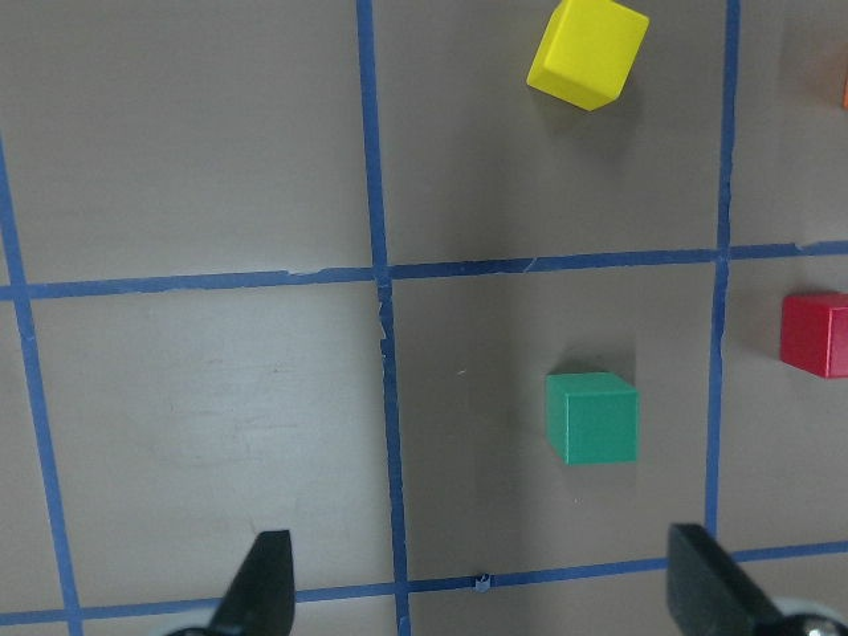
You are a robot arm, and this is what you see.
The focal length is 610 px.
Across and up/down, how far is the red block @ column 814, row 334 from where the TCP is pointing?
248 millimetres right; 19 millimetres up
Robot, how far forward along the gripper's pointing direction is the red block @ column 814, row 334 from your fingertips?
262 millimetres
Measure the sideways offset of the green cube from the jaws.
93 millimetres right
